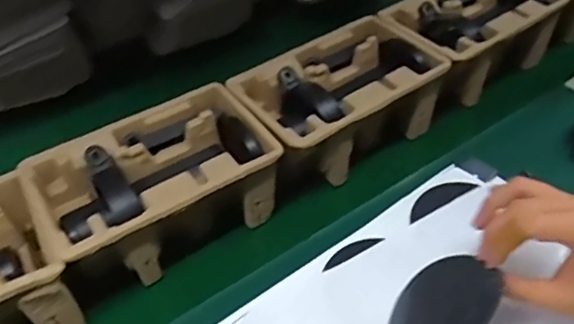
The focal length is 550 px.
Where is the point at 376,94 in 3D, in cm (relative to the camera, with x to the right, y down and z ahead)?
(9.5, -7.2, 58.5)

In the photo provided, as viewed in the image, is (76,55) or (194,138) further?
(76,55)

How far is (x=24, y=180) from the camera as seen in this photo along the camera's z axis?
53.9 centimetres

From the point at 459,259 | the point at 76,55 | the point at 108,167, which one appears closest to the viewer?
the point at 459,259

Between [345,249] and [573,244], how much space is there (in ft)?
0.600

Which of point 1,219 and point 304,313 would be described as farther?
point 1,219

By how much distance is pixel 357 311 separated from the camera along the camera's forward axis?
423mm

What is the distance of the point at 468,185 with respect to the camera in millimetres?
501

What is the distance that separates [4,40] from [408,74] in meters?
0.533

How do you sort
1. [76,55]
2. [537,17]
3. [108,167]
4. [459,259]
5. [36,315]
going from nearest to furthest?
[459,259], [36,315], [108,167], [537,17], [76,55]

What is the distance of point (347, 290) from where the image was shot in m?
0.432

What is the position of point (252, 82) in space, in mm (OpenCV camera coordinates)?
(-38, -90, 630)

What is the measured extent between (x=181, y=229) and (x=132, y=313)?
0.370ft

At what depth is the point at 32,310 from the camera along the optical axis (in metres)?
0.491

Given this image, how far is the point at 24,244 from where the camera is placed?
546 mm

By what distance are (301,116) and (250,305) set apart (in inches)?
9.33

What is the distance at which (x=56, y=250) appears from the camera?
48.2 centimetres

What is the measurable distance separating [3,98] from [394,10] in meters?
0.540

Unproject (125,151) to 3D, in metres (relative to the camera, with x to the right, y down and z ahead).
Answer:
(-0.162, -0.010, 0.563)

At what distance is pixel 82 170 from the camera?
0.565 m

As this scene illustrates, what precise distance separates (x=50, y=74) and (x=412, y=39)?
1.608 feet

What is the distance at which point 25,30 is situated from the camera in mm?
760

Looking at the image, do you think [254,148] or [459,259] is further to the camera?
[254,148]
